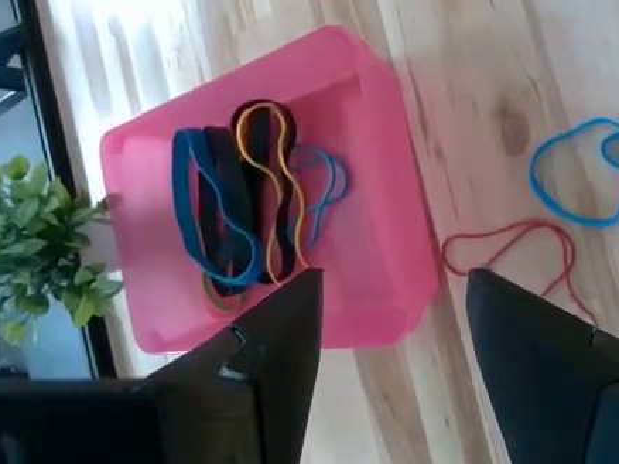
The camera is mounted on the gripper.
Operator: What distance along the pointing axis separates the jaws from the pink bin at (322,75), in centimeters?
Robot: Still 24.2 centimeters.
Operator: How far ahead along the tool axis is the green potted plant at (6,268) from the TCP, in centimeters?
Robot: Estimated 21.9 centimeters.
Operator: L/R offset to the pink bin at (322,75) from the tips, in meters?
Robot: Around 0.039 meters left.
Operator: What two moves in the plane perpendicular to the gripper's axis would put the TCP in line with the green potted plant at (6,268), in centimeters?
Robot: You'd move 28.8 centimeters left and 10.5 centimeters down.
